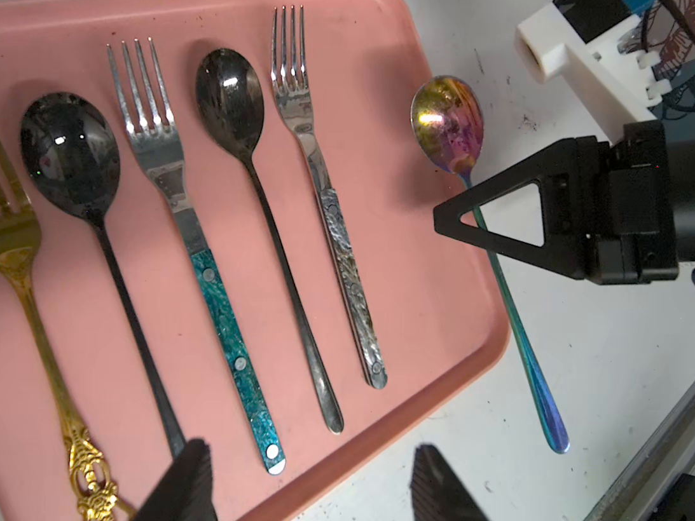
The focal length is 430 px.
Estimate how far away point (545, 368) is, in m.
0.334
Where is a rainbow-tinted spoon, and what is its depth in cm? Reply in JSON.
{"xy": [447, 121], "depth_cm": 25.1}
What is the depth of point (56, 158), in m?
0.193
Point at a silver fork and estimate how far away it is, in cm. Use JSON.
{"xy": [291, 87], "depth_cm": 27.0}
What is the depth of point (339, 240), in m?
0.259
